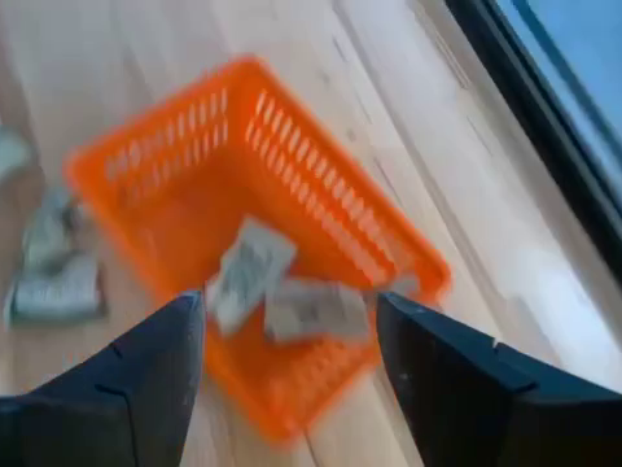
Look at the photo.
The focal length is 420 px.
### which way to nudge the arm for the basket at (227, 156), left or right
(a) left (b) right
(a) left

